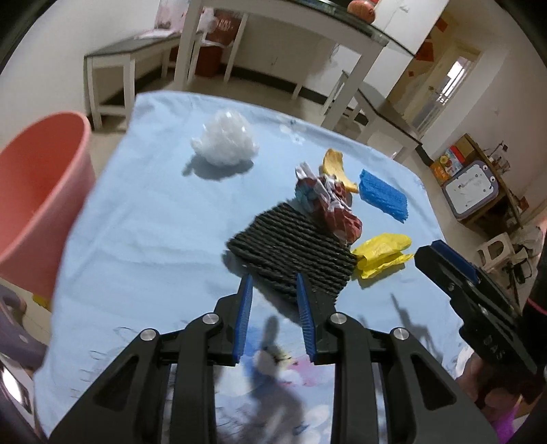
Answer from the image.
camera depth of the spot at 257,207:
202 millimeters
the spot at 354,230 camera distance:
191 millimeters
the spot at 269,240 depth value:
168 millimeters
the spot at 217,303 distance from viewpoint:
94 millimeters
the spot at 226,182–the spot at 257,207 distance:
41 millimeters
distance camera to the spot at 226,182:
206 millimeters
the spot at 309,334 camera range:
80 millimeters
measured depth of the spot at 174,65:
1195 millimeters
